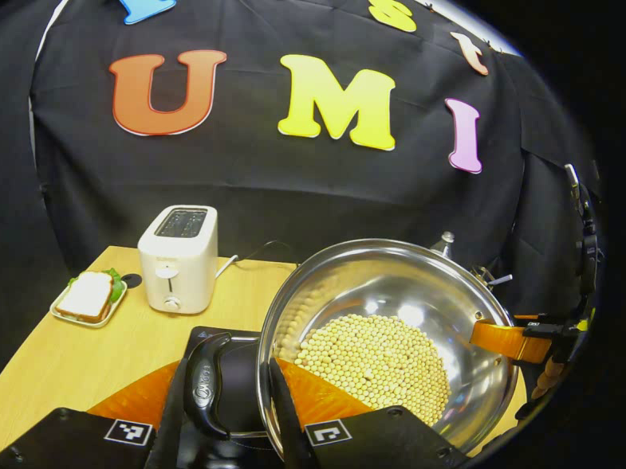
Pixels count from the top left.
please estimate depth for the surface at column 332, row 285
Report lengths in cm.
about 21.8 centimeters
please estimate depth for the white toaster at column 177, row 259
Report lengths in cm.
about 32.3 centimeters
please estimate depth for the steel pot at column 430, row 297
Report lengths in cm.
about 24.9 centimeters
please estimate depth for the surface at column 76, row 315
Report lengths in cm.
about 24.7 centimeters
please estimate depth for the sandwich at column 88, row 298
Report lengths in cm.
about 28.0 centimeters
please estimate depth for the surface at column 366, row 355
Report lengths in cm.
about 19.8 centimeters
